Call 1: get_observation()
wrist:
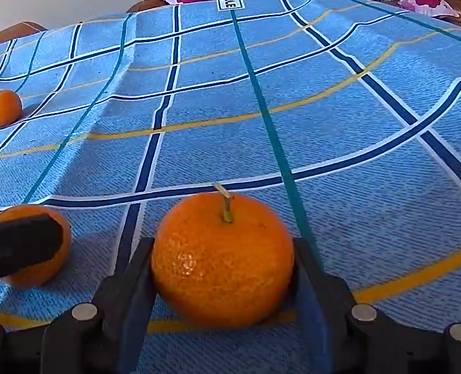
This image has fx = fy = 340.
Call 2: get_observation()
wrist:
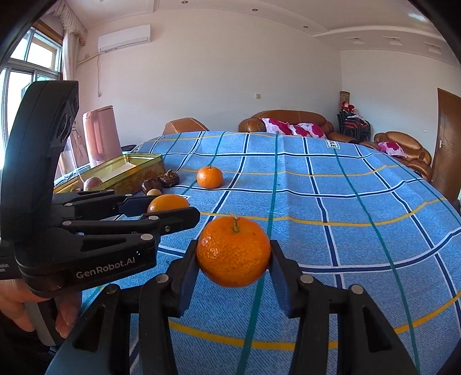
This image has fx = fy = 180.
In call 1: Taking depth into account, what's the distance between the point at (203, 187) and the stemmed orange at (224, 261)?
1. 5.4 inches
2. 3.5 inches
2
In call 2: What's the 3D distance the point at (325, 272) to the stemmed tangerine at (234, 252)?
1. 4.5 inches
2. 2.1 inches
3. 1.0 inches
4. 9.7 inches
1
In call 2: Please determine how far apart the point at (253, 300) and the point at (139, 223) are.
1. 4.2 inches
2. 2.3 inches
1
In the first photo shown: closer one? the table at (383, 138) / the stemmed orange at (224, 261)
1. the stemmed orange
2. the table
1
